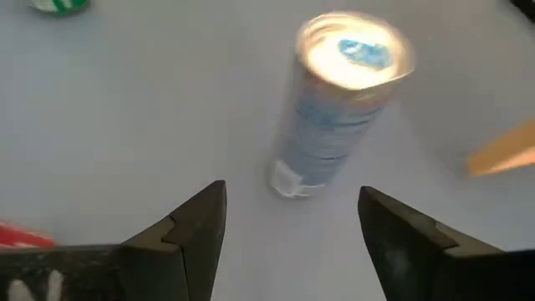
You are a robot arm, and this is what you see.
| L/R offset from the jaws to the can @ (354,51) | 3.2 centimeters to the right |
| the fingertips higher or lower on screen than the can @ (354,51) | lower |
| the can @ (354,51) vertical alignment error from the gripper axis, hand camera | 5.5 centimeters up |
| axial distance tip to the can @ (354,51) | 5.0 centimeters |
